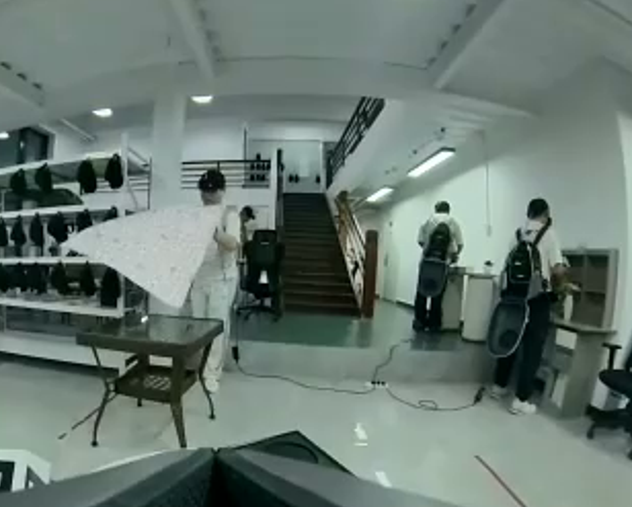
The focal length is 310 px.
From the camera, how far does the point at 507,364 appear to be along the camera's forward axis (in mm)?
2540

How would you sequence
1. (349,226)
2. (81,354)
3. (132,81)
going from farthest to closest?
(349,226) > (132,81) > (81,354)

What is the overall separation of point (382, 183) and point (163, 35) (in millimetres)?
4060

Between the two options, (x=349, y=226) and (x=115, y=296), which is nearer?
(x=115, y=296)

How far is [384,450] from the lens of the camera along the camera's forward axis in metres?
1.592

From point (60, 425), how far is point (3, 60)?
3107mm

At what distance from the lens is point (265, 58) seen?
2598mm

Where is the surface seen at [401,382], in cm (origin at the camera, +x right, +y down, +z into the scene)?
(80.9, 112.8, 271.2)

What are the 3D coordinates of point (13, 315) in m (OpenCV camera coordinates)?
(-3.356, 0.599, 2.356)

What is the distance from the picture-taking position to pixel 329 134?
5712 mm

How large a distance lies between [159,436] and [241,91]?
2.796m

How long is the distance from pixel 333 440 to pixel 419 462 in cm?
50.1

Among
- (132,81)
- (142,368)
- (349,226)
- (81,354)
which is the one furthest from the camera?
(349,226)

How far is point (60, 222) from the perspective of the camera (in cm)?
182.4

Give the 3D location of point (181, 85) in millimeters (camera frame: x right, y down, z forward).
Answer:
(-1121, -1580, 2520)

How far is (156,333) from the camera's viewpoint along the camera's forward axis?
1.253 m

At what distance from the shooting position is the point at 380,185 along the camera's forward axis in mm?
5436

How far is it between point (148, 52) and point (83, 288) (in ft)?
6.889

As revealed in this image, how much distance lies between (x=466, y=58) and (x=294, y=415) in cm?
286.6

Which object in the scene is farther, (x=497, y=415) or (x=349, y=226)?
(x=349, y=226)

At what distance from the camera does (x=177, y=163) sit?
2511 mm

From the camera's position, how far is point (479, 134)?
381.9 cm

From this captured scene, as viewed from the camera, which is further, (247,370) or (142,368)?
(247,370)
